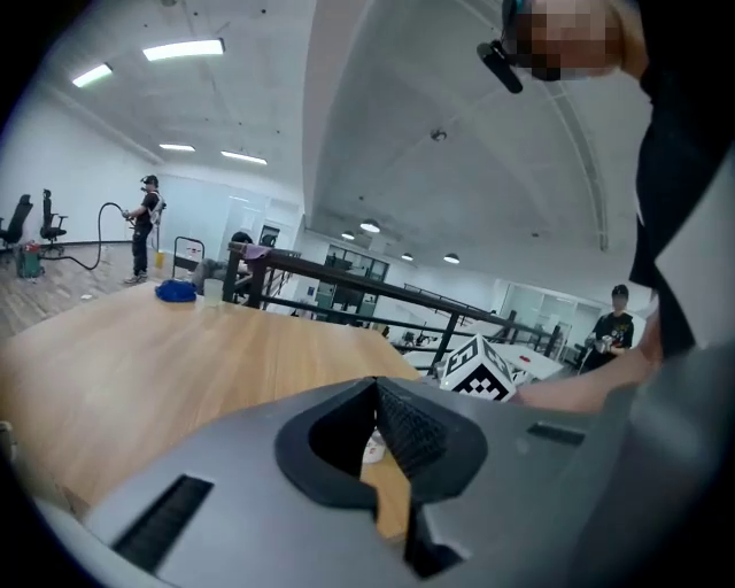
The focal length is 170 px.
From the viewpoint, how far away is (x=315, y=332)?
715 mm

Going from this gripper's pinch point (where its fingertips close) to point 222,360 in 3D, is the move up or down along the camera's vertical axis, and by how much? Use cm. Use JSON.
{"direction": "down", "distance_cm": 12.0}

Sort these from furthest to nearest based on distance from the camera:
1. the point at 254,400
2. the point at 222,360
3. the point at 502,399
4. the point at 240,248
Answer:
the point at 240,248 > the point at 222,360 > the point at 254,400 > the point at 502,399

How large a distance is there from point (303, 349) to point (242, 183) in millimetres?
5826

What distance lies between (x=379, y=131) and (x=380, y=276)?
5941 mm

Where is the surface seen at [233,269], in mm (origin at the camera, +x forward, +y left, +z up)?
(741, 688, 113)

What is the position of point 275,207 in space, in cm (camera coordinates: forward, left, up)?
(450.1, 283.3, 252.5)

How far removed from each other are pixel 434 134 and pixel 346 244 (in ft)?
19.052

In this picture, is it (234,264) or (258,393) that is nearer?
(258,393)

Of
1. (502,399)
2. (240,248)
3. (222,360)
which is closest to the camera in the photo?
(502,399)

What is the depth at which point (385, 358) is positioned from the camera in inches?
26.84

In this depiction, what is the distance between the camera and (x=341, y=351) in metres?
0.626

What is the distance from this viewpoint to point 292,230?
4746mm

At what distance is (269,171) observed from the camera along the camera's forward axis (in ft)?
13.271

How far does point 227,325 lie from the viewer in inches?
19.67

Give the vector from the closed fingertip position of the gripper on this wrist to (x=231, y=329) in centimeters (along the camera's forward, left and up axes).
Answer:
(38.1, 47.9, -7.4)

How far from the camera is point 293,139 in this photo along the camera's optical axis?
122.60 inches

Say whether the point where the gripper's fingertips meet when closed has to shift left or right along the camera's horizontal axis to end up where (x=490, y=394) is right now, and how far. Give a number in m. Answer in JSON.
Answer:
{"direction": "right", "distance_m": 0.133}

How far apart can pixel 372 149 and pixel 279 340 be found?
12.951ft

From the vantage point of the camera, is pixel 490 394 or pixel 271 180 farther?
pixel 271 180

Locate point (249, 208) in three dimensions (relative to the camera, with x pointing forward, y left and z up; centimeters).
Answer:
(411.9, 345.4, 239.9)

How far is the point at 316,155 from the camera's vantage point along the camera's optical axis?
63.05 inches

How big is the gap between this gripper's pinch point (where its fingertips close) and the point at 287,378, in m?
0.388

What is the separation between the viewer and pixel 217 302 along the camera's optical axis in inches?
23.14

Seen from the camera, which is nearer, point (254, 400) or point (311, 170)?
point (254, 400)

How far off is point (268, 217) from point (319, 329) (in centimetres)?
523.6

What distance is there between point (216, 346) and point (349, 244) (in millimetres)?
7130
